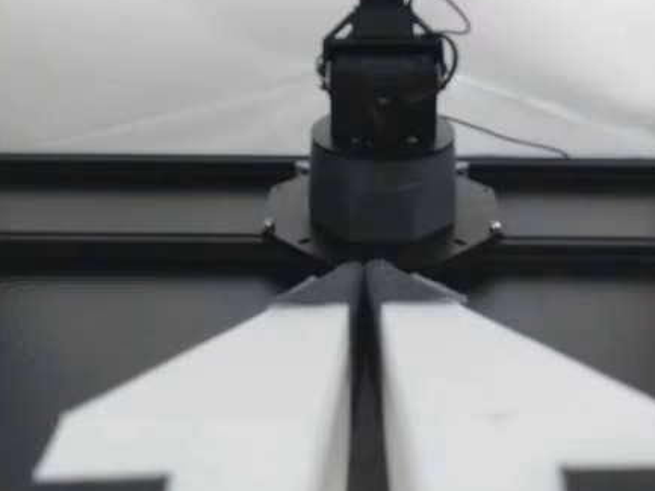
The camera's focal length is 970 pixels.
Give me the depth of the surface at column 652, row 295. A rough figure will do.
~0.71 m
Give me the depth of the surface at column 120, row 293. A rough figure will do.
~0.73 m
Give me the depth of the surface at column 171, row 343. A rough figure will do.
~0.67 m
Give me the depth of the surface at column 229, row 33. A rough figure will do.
~1.00 m
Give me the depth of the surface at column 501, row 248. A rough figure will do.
~0.75 m
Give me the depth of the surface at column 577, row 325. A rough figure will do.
~0.67 m
